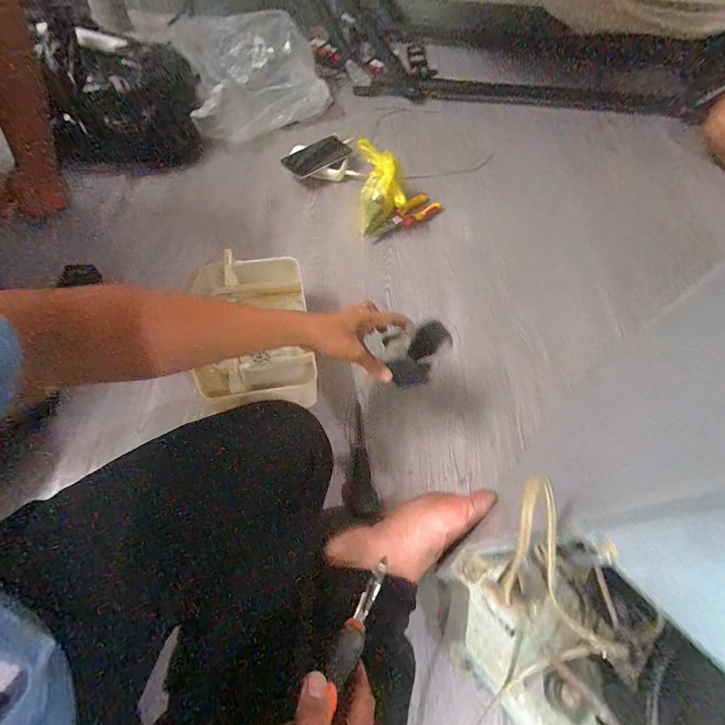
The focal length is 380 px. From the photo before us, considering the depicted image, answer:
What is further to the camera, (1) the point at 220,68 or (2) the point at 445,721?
(1) the point at 220,68

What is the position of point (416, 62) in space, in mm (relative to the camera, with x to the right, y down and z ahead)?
(148, -817, 1048)

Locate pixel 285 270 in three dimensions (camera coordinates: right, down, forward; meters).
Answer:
(-0.124, -0.147, 0.617)

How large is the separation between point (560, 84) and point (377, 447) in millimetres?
1110

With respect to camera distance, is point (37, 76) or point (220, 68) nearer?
point (37, 76)

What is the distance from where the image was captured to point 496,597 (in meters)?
0.416

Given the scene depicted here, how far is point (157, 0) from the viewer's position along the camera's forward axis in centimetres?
120.8

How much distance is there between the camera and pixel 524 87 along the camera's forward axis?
105.2 centimetres

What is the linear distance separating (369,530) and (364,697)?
0.166 metres

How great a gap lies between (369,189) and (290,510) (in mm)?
608

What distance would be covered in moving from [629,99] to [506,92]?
307 mm

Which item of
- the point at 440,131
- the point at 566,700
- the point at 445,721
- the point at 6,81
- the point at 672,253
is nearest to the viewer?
the point at 566,700

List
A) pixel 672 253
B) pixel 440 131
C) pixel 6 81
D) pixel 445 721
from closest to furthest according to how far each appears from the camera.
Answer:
pixel 445 721 → pixel 6 81 → pixel 672 253 → pixel 440 131

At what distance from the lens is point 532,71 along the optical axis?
1.047m

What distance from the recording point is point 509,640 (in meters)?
0.399

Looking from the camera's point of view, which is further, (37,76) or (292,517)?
(37,76)

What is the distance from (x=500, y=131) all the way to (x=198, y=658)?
1222 mm

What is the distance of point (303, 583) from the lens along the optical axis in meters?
0.433

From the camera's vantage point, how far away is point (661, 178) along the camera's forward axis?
0.929 m

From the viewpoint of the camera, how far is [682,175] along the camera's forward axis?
0.924m

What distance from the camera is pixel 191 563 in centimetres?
42.0

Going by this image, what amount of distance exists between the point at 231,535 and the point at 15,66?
0.848 meters

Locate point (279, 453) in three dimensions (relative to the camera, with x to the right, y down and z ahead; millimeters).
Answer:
(-103, 112, 474)
